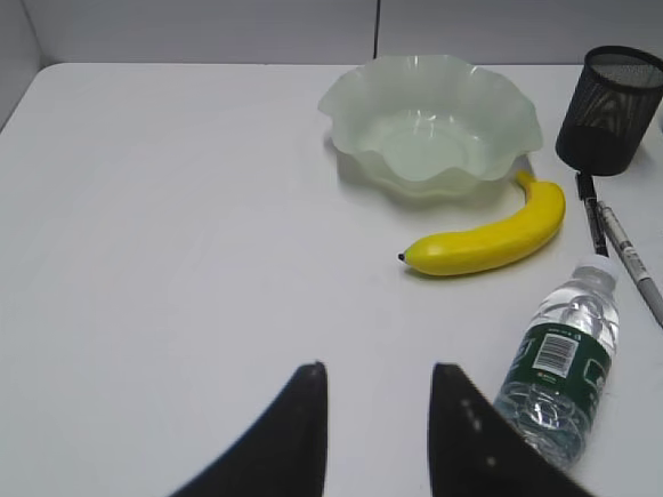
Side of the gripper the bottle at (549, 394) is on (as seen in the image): right
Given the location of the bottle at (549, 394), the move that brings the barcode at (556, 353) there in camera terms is 1.2 cm to the left, 2.1 cm down and 2.2 cm back.
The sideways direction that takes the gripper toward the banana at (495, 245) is right.
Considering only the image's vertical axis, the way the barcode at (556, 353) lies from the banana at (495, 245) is down.
